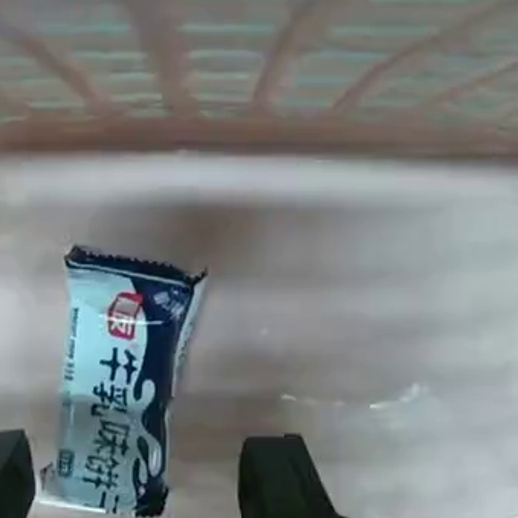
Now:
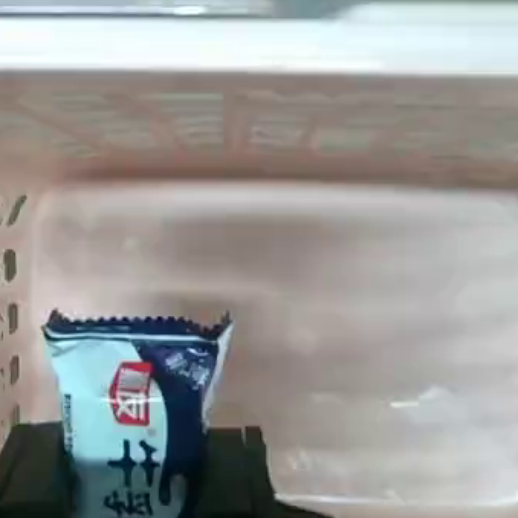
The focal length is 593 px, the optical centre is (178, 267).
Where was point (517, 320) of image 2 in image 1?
[515, 315]
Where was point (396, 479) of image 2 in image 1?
[375, 497]
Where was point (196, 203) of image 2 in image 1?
[141, 179]
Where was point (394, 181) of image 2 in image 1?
[373, 152]
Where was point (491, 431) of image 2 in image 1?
[483, 443]
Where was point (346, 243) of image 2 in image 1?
[316, 226]
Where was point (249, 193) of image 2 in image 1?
[203, 167]
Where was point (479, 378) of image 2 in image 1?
[470, 382]
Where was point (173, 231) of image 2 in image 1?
[115, 212]
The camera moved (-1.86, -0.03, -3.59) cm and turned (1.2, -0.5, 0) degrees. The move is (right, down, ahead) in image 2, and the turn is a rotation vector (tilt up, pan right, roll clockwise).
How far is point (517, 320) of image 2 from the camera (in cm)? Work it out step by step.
Same point in image 1: (515, 315)
Lens distortion: small
With the camera's turn undone = (515, 315) rotated by (-1.2, 0.5, 0) degrees = (523, 328)
Shift in y = 328 - 320 = 8 px, too small to triangulate
Depth by eye ≈ 24.4 cm
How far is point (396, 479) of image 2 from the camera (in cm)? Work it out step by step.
Same point in image 1: (375, 497)
Lens distortion: small
With the camera's turn undone = (375, 497) rotated by (-1.2, 0.5, 0) degrees = (382, 512)
Shift in y = 512 - 479 = 33 px
Pixels from centre = 512 - 267 = 245 px
Depth = (focal length * move down - pixels from centre * move ahead) / shift = (593 * (-0.03) - 245 * (-3.59)) / 33 = (-17.79 - (-879.55)) / 33 = 861.76 / 33 = 26.1 cm
